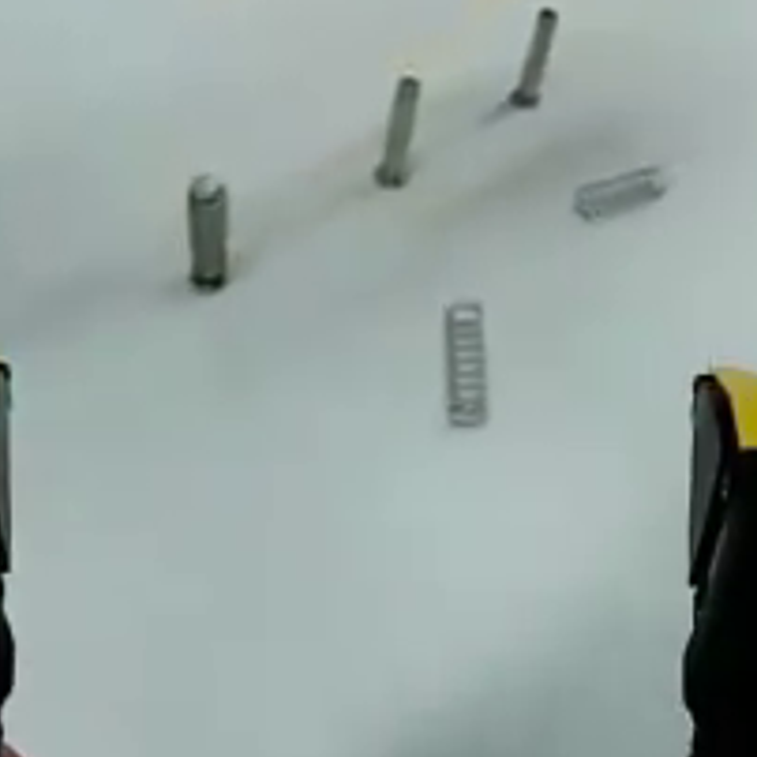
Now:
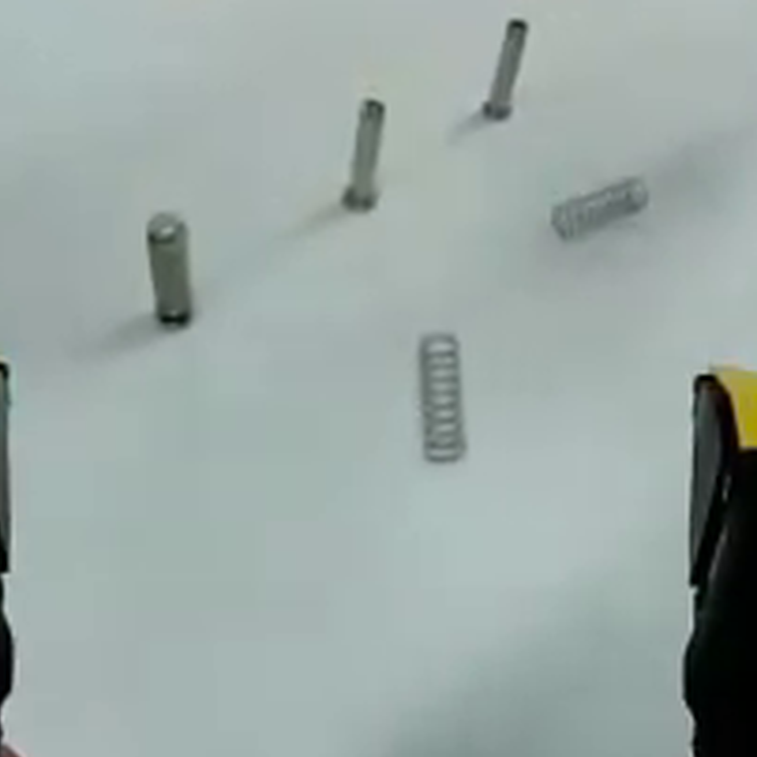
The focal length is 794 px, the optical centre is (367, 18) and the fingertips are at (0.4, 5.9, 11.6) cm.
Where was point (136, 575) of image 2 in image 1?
[161, 531]
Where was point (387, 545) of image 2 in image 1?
[404, 518]
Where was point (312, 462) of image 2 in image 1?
[339, 424]
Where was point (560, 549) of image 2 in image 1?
[574, 518]
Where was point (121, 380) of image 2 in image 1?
[154, 339]
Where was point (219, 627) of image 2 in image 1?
[240, 586]
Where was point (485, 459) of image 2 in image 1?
[506, 429]
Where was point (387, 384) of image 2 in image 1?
[414, 351]
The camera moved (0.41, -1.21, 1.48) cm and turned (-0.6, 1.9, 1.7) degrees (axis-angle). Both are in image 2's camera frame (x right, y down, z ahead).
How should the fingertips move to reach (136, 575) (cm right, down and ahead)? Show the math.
In image 1: (161, 531)
Lens distortion: too large to triangulate
Estimated depth ≈ 20.8 cm
Right of the camera ≈ -7.6 cm
Down from the camera ≈ 18.5 cm
Offset = (right, down, depth) - fingertips = (-7.6, 18.5, 20.8) - (0.4, 5.9, 11.6) = (-8.0, 12.6, 9.2) cm
If I closed now, would that point be between the fingertips? no
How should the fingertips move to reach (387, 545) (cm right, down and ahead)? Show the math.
In image 1: (404, 518)
Lens distortion: too large to triangulate
Estimated depth ≈ 22.8 cm
Right of the camera ≈ 0.7 cm
Down from the camera ≈ 18.0 cm
Offset = (right, down, depth) - fingertips = (0.7, 18.0, 22.8) - (0.4, 5.9, 11.6) = (0.3, 12.1, 11.2) cm
If I closed now, would that point be between the fingertips? no
